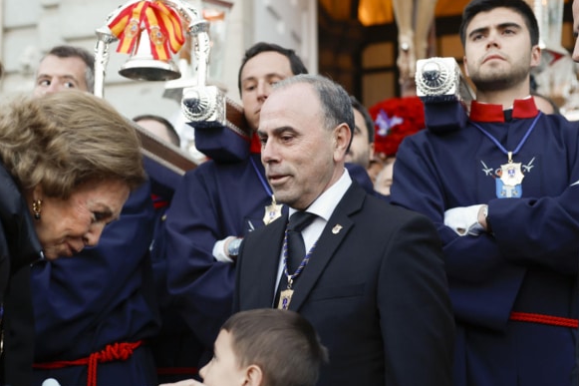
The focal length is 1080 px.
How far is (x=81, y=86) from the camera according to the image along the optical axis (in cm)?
525

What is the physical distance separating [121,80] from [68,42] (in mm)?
650

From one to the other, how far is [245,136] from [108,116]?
77.1 inches

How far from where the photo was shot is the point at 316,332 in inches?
118

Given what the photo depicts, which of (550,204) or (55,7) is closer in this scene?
(550,204)

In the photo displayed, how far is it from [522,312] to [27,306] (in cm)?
176

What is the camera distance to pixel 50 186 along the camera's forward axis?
2.62 meters

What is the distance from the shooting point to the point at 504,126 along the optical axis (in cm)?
427

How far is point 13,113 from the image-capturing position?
266 cm

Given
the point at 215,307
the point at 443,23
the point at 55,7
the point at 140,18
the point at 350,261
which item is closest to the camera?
the point at 350,261

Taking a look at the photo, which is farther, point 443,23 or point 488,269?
point 443,23

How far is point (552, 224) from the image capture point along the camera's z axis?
3.70 m

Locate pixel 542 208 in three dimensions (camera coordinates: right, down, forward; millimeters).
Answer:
(870, 55, 3740)

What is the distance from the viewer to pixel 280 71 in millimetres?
4666

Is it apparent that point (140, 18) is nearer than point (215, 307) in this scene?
No

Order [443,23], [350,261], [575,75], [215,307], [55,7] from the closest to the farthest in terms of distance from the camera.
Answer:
[350,261] < [215,307] < [575,75] < [55,7] < [443,23]

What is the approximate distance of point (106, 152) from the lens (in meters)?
2.64

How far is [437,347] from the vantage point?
315 cm

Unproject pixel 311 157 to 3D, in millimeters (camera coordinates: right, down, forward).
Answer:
(70, -115, 3458)

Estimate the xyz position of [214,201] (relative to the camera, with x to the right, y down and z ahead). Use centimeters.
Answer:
(-31, 4, 449)

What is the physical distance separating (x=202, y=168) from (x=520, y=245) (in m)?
1.50

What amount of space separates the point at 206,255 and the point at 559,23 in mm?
3596

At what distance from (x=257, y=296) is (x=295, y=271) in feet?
0.49
